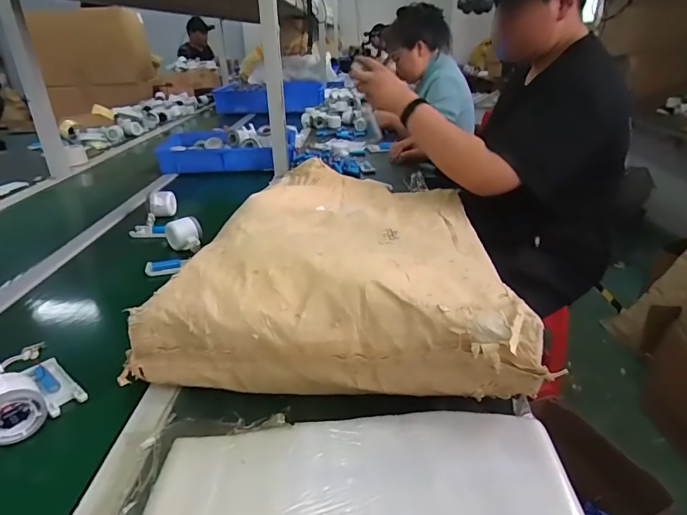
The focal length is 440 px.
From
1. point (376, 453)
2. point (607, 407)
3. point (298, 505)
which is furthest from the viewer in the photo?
point (607, 407)

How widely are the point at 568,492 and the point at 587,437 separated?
2.604 ft

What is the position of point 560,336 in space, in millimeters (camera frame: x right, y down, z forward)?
(663, 242, 1332)

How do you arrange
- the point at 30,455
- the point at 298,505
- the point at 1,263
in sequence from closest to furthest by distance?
1. the point at 298,505
2. the point at 30,455
3. the point at 1,263

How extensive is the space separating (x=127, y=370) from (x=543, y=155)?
43.60 inches

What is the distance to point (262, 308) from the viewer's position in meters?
0.474

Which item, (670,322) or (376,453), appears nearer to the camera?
(376,453)

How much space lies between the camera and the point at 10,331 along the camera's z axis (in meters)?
0.891

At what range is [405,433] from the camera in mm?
449

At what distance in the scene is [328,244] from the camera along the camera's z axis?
56.2 cm

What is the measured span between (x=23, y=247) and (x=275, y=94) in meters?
0.784

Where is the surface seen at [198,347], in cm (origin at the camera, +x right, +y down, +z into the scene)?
(-15.9, 9.8, 47.9)

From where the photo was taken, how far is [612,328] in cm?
170.6

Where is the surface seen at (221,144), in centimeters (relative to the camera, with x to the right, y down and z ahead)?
(-38.7, -35.7, 137.9)

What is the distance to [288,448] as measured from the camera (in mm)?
431

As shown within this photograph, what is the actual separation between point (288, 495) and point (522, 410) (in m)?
0.268

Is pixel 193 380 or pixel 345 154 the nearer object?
pixel 193 380

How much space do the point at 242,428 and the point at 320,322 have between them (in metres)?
0.140

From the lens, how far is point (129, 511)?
38.0cm

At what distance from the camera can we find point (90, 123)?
184.5 centimetres

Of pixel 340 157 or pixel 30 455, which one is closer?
pixel 30 455

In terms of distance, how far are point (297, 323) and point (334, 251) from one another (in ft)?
0.363

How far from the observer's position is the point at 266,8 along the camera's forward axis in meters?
1.091
